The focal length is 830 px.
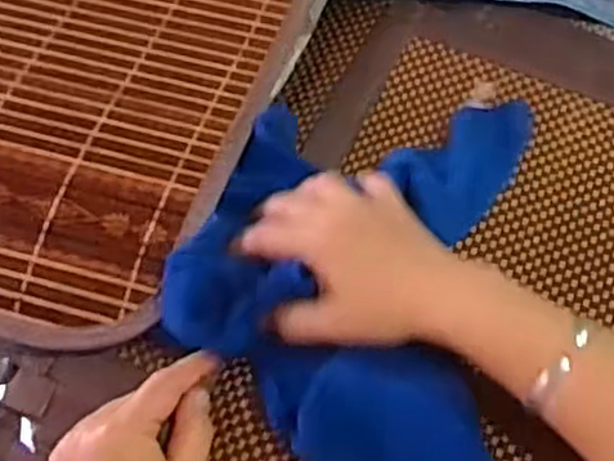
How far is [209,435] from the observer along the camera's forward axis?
471mm

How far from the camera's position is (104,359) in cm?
52.3

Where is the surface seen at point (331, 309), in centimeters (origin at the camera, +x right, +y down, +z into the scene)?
(1.4, 4.4, 46.4)

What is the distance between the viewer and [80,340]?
0.499m

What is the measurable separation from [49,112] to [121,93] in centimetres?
4.8

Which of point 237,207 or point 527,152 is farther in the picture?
point 527,152

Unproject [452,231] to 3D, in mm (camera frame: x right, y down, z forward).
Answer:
(94, 0, 533)

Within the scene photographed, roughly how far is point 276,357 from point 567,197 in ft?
0.763

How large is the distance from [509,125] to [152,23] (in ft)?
0.873

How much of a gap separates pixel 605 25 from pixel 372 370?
1.132 ft

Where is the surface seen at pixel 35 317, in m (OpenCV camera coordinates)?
(-0.162, 0.052, 0.510)

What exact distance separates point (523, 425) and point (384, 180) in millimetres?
172

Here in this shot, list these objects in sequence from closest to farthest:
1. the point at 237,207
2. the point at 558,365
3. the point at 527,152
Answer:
the point at 558,365 < the point at 237,207 < the point at 527,152

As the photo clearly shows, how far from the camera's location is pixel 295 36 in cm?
61.1

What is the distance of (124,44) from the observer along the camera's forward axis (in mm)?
599

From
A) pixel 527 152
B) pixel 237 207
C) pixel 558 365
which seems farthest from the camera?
pixel 527 152

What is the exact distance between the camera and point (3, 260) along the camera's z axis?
1.711 ft

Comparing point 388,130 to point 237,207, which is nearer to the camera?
point 237,207

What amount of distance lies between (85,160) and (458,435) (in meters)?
0.288

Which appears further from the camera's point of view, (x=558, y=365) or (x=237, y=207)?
(x=237, y=207)

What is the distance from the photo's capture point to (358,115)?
23.36 inches

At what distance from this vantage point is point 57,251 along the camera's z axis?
518 mm

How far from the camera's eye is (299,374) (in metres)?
0.461
